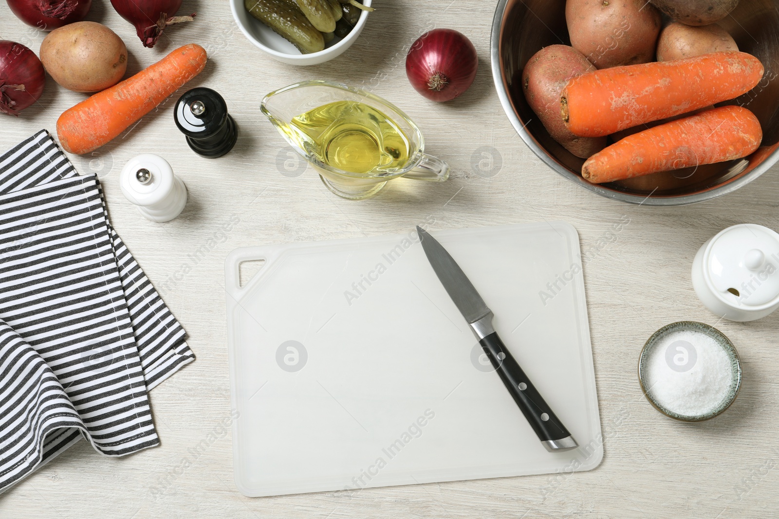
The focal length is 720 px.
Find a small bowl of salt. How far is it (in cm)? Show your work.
Position in the image: (689, 371)
Edges: (643, 346), (735, 396)
Size in the image = sqrt((735 - 643)^2 + (396 - 346)^2) = 105 px
True size: about 7.6 cm
Distance from the camera = focal length * true size / size in the image = 720 * 7.6 / 105 = 52.1 cm
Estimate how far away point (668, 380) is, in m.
0.527
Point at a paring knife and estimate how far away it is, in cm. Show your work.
Position in the image: (496, 347)
Edges: (417, 225), (563, 450)
Size in the image = sqrt((563 - 417)^2 + (450 - 225)^2) = 268 px
True size: about 20.2 cm
Distance from the camera = focal length * true size / size in the image = 720 * 20.2 / 268 = 54.3 cm
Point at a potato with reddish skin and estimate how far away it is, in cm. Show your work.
Position in the image: (549, 91)
Edges: (544, 47), (576, 155)
Size in the image = sqrt((576 - 544)^2 + (155 - 47)^2) = 113 px
True size: about 8.0 cm
Distance from the camera = focal length * true size / size in the image = 720 * 8.0 / 113 = 51.0 cm
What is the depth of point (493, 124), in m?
0.576
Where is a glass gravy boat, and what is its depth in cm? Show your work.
Position in the image: (337, 176)
Edges: (266, 97), (442, 181)
Size in the image = sqrt((442 - 266)^2 + (181 - 97)^2) = 195 px
True size: about 14.4 cm
Distance from the camera = focal length * true size / size in the image = 720 * 14.4 / 195 = 53.2 cm
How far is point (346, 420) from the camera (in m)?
0.554
